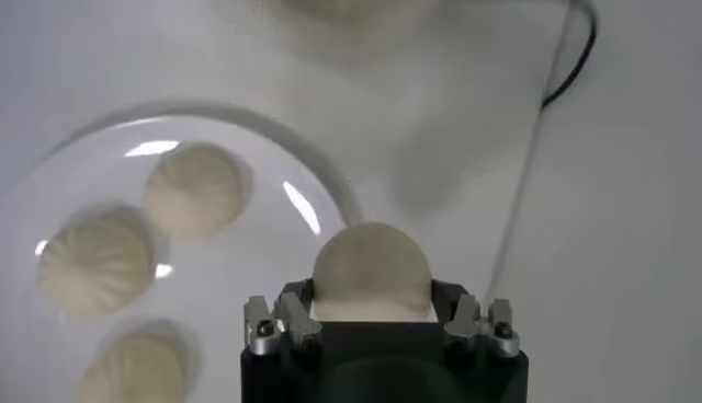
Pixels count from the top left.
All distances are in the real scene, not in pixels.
**Question:** How much is the distance from point (422, 107) to point (76, 330)? Tell me briefly.
**Answer:** Looks like 425 millimeters.

**Question:** How much is the distance from point (249, 91) to point (483, 212)? Tell me briefly.
**Answer:** Looks like 309 millimeters.

**Question:** How much is the distance from point (199, 221) to point (245, 204)? Tell me briefly.
**Answer:** Looks like 48 millimeters.

**Question:** Distance from camera to point (422, 107): does it exceed 200 millimeters?
**Answer:** Yes.

**Question:** Camera-to-point (483, 212) range? Tell me briefly.
**Answer:** Close to 447 millimeters.

**Question:** How far away does point (245, 204) sit from the point where this was shot? Tell me briefly.
**Answer:** Roughly 367 millimeters from the viewpoint.

